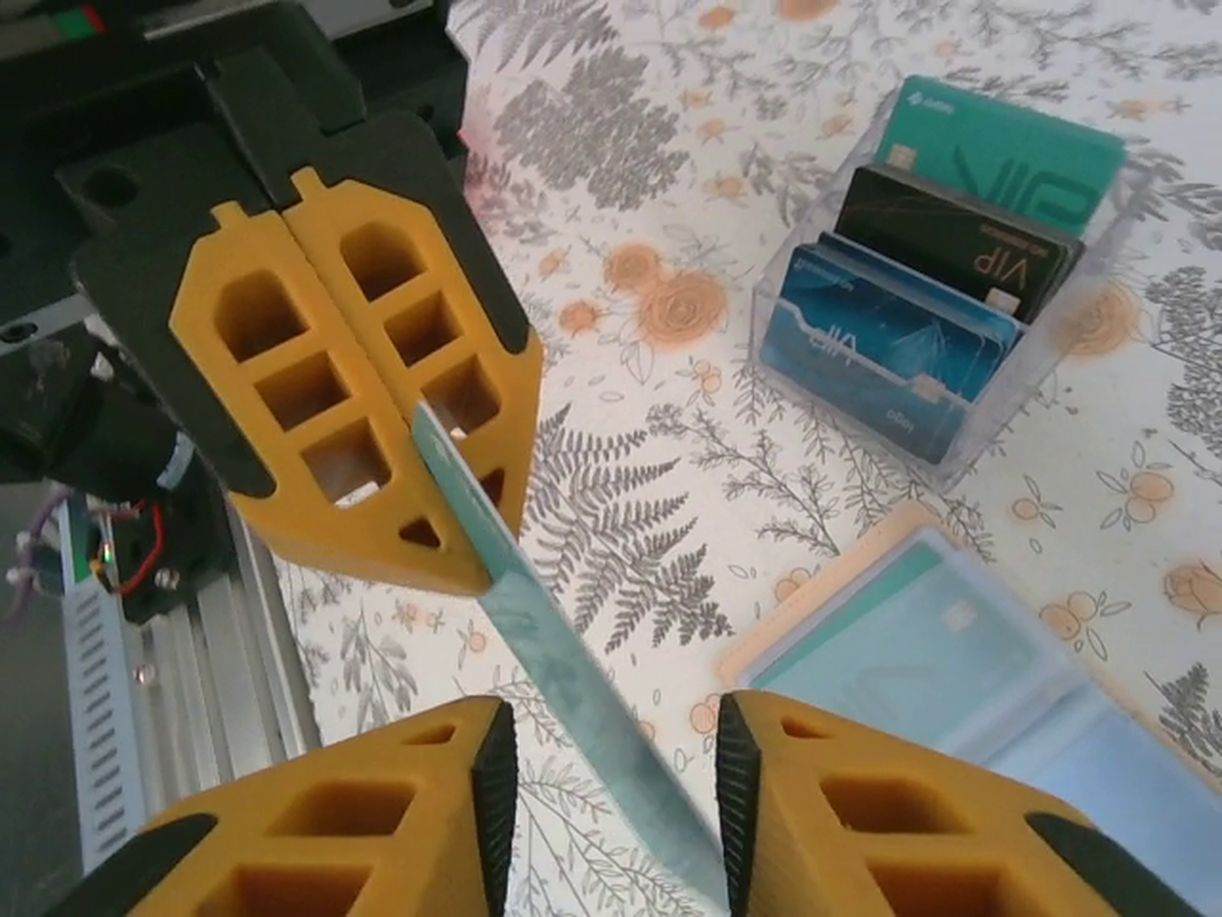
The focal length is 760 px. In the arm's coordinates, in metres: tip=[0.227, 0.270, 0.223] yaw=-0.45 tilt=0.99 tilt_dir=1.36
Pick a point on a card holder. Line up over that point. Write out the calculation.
Card holder: pixel (936, 428)
Going straight down, the gripper lands at: (813, 809)
Offset right in the image ≈ 0.065 m
Offset up in the image ≈ 0.126 m
Image right, in the arm's axes = (cos(yaw), sin(yaw)) = (cos(-0.45), sin(-0.45)) = (0.900, -0.435)
Image up, in the arm's axes = (-sin(yaw), cos(yaw)) = (0.435, 0.900)
Move = offset right · image right + offset up · image up = 0.065 · (0.900, -0.435) + 0.126 · (0.435, 0.900) = (0.113, 0.085) m
Target = tip + move = (0.227, 0.270) + (0.113, 0.085) = (0.340, 0.355) m
Distance to move = √(0.113² + 0.085²) = 0.141 m
Lined up before moving (within 0.02 m)? 0.141 ≥ 0.02, so no
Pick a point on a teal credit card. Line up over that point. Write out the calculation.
Teal credit card: pixel (1045, 167)
Going straight down, the gripper lands at: (813, 809)
Offset right in the image ≈ 0.117 m
Offset up in the image ≈ 0.205 m
Image right, in the arm's axes = (cos(yaw), sin(yaw)) = (cos(-0.45), sin(-0.45)) = (0.900, -0.435)
Image up, in the arm's axes = (-sin(yaw), cos(yaw)) = (0.435, 0.900)
Move = offset right · image right + offset up · image up = 0.117 · (0.900, -0.435) + 0.205 · (0.435, 0.900) = (0.194, 0.134) m
Target = tip + move = (0.227, 0.270) + (0.194, 0.134) = (0.421, 0.404) m
Distance to move = √(0.194² + 0.134²) = 0.236 m
Lined up before moving (within 0.02 m)? 0.236 ≥ 0.02, so no
